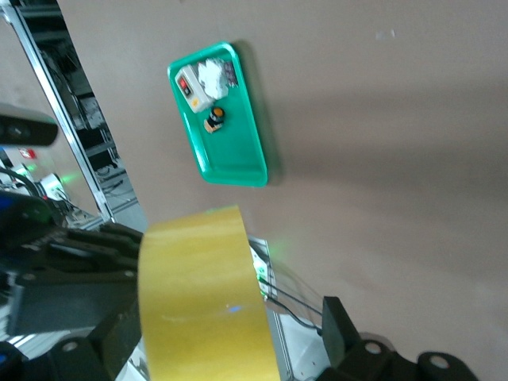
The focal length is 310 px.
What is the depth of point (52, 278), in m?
0.142
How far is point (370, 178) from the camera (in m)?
0.580
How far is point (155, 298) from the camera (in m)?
0.120
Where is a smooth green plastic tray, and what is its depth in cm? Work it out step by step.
Location: (230, 158)
Endpoints: (199, 51), (233, 184)
Apparent size = √((233 − 199)² + (184 − 51)²) = 137 px
Physical size ≈ 33.2 cm
Depth = focal length × physical size ÷ apparent size = 310 × 33.2 ÷ 137 = 75.1 cm
